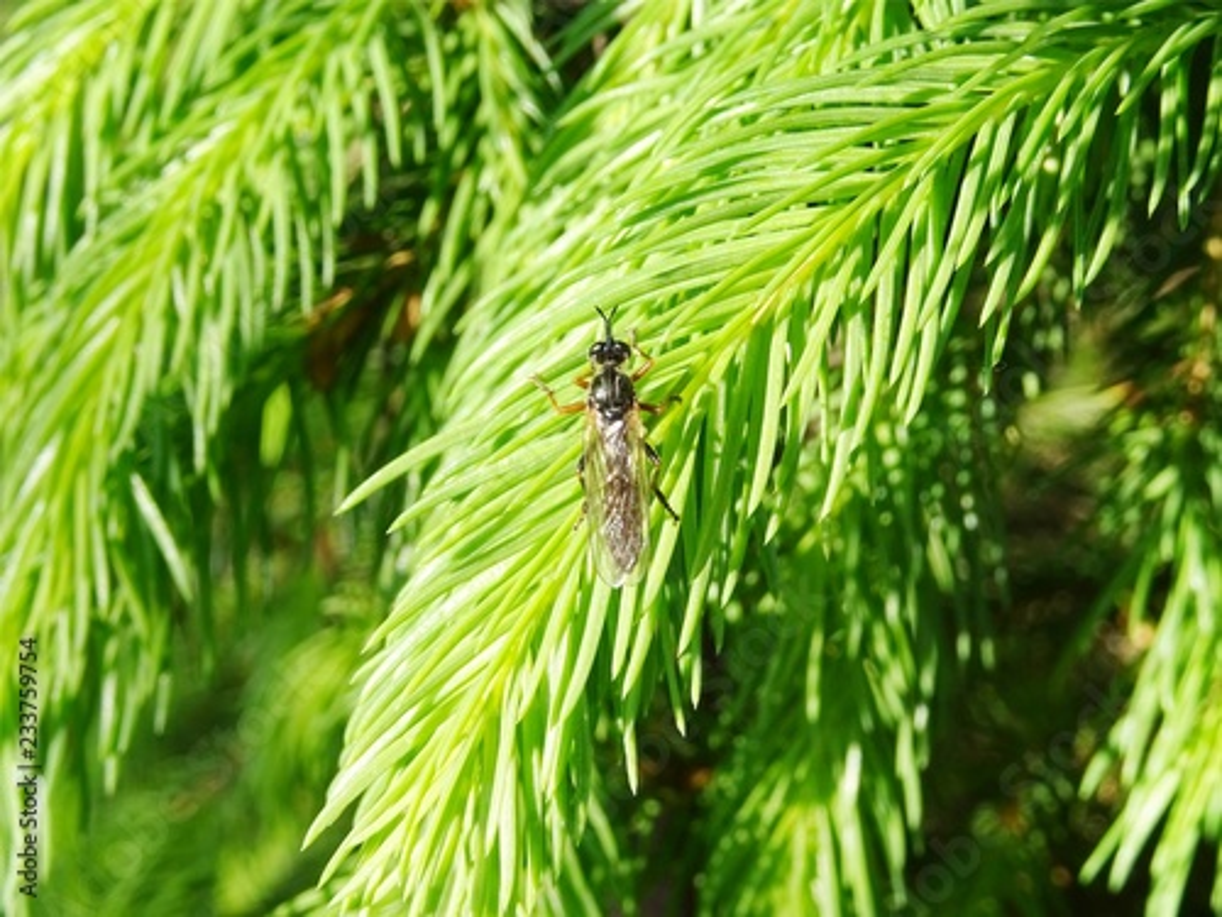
the robber fly near (614,458) range from camera: 12.6cm
depth at the spot at (292,157): 14.9cm
the spot at (822,641) camera range: 15.1cm
dist the spot at (238,262) to the robber fly near (614,458): 3.4cm
range to the spot at (238,262): 14.7cm
